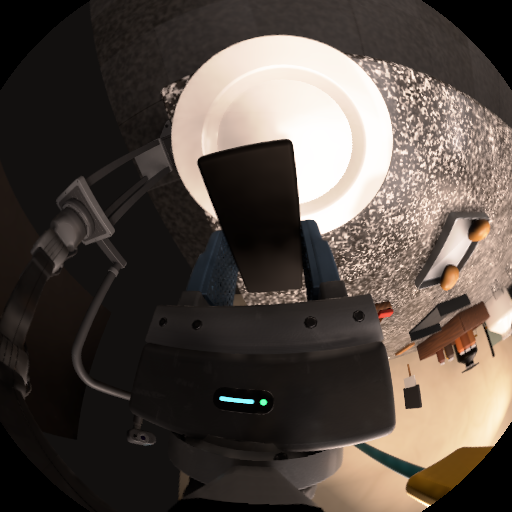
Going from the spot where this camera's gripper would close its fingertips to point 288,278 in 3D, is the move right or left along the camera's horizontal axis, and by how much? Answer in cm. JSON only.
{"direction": "right", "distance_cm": 1.8}

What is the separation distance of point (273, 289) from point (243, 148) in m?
0.11

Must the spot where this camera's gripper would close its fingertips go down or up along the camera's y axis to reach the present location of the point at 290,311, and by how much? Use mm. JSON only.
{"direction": "down", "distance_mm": 28}

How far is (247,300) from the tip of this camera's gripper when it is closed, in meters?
0.31

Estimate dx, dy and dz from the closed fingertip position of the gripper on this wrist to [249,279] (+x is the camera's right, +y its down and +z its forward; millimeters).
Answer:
(-13, 26, 17)

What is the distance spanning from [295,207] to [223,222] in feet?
0.14

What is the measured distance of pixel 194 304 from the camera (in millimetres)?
81

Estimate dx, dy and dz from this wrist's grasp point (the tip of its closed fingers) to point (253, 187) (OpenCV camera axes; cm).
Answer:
(-0.9, -2.8, -3.9)

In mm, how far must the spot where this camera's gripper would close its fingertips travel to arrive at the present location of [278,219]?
30

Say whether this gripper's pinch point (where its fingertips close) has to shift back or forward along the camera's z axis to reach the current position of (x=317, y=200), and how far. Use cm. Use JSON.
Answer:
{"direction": "forward", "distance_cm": 9.2}

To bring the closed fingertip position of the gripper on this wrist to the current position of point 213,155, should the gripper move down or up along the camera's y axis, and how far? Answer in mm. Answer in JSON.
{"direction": "up", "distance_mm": 43}

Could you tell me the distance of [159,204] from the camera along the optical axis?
1.34 meters

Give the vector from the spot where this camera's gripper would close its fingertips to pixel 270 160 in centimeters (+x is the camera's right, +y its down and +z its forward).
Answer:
(0.0, -3.9, -5.0)

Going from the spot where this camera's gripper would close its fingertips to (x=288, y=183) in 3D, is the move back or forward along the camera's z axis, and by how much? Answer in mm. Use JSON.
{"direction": "back", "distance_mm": 42}

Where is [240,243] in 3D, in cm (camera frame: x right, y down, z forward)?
(-1.0, -0.8, 12.0)

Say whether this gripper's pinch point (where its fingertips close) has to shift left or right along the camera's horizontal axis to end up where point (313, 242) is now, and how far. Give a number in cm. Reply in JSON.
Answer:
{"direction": "right", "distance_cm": 2.4}

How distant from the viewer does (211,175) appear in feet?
0.29

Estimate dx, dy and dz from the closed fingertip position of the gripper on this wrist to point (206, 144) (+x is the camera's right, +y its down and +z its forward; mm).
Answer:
(-63, -117, 43)

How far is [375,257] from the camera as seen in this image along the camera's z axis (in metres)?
0.30

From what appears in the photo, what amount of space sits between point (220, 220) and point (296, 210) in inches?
1.79
